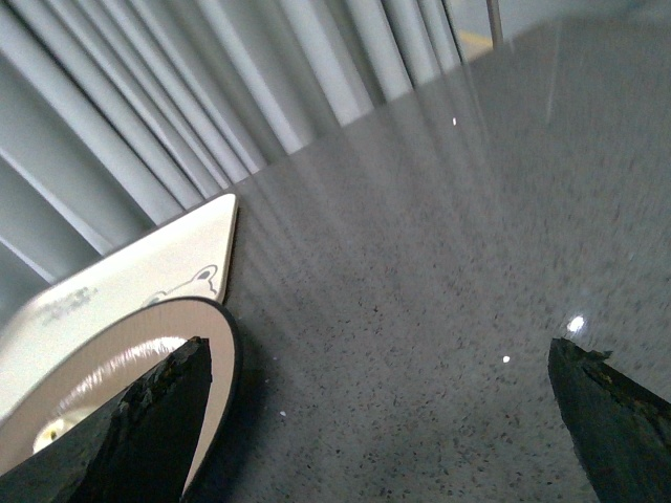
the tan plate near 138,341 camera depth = 0.33 m.
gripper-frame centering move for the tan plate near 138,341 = Left by 0.16 m, down by 0.15 m.
